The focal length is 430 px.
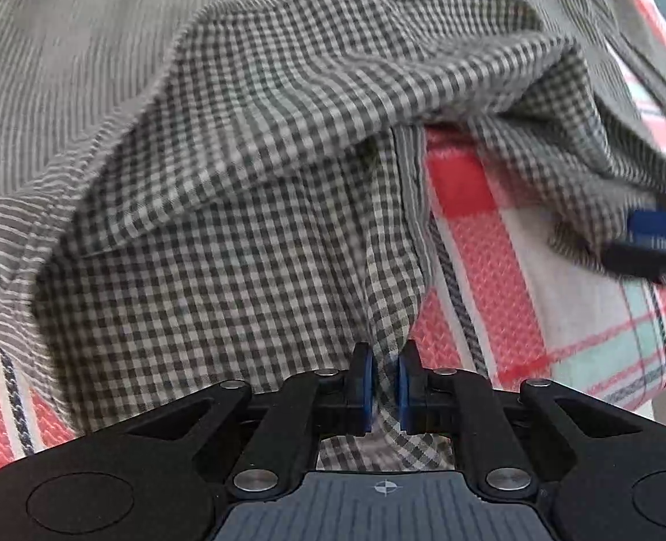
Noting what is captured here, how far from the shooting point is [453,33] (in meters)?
0.199

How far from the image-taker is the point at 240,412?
0.290 ft

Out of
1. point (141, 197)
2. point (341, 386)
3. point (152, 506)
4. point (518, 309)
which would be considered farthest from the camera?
point (518, 309)

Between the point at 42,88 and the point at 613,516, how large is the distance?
234 millimetres

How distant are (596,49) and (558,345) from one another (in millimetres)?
242

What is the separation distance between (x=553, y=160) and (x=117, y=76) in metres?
0.215

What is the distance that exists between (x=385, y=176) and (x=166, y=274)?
9.3 centimetres

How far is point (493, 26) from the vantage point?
0.664ft

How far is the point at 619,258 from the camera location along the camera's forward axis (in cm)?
15.5

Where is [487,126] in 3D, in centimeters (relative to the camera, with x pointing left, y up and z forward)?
(-7.5, 7.1, 19.3)

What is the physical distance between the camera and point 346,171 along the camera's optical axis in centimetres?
17.4

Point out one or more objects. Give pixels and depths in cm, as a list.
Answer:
- shirt [249,138]: 14.6 cm

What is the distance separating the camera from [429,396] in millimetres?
100

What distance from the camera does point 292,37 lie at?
7.05 inches

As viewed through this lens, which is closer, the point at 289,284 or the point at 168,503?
the point at 168,503

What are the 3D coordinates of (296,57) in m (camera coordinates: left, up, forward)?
(0.019, 0.096, 0.178)

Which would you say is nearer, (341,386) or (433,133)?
(341,386)

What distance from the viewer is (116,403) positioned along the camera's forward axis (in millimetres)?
139
